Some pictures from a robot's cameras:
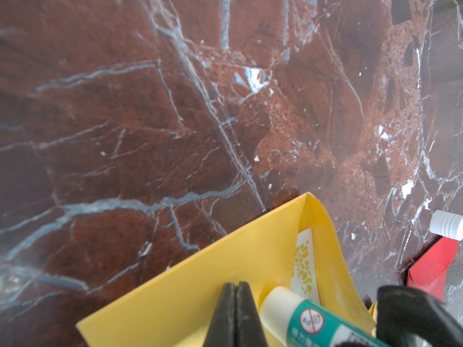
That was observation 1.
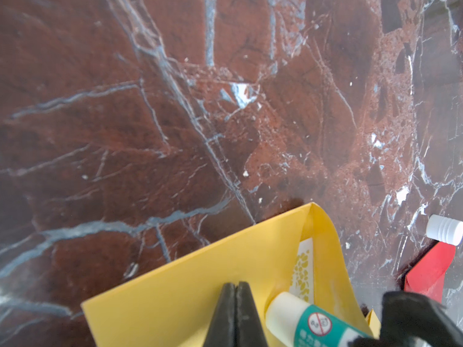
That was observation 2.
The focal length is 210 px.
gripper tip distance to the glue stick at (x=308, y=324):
33 mm.
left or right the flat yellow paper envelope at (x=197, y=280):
Left.
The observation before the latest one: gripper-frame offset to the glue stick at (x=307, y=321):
Right: 30 mm, down: 0 mm, back: 12 mm.
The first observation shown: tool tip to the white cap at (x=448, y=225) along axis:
98 mm.
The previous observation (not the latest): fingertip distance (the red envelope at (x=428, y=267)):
237 mm.
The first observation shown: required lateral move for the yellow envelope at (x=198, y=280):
Left.
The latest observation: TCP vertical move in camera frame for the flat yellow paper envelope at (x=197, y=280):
Up.
